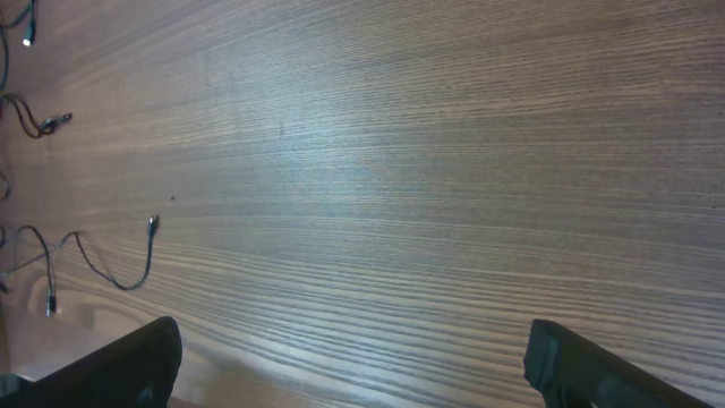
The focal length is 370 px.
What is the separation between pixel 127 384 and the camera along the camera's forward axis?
74mm

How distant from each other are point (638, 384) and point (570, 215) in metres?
0.222

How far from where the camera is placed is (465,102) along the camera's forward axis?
0.283 m

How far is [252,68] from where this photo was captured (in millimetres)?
376

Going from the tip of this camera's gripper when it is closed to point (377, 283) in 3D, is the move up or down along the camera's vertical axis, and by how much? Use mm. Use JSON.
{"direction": "down", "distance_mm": 38}

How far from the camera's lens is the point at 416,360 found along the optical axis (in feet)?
1.061

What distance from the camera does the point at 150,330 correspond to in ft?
0.268

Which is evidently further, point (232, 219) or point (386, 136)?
point (232, 219)

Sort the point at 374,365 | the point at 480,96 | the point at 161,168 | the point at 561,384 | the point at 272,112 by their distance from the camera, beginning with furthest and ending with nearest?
the point at 161,168 → the point at 272,112 → the point at 374,365 → the point at 480,96 → the point at 561,384

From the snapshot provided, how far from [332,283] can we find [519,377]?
6.96 inches

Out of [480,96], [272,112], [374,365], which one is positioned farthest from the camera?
[272,112]

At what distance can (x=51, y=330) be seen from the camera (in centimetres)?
63.6

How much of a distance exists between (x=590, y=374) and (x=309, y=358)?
345 mm

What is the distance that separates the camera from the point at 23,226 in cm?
64.3

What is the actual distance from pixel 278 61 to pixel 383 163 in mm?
151

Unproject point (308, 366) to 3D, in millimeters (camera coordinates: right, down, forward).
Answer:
(-52, 170, 380)

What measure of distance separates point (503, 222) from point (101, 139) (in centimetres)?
53.4

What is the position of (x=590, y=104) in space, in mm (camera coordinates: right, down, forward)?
(157, -67, 246)

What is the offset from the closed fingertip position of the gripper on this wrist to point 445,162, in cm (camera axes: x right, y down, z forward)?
(7.0, -6.8, 20.0)

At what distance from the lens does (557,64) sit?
0.829 feet

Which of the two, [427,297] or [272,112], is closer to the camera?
[427,297]

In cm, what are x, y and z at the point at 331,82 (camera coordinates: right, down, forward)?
(-2.5, -11.1, 33.5)

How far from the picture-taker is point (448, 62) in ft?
0.939

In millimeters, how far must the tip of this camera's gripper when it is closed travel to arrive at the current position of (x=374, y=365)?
276

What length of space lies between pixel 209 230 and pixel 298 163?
0.497ft

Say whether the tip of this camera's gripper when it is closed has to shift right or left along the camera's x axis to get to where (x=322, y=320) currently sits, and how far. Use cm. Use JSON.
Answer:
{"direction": "left", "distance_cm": 3.6}

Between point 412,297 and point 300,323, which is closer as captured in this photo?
point 412,297
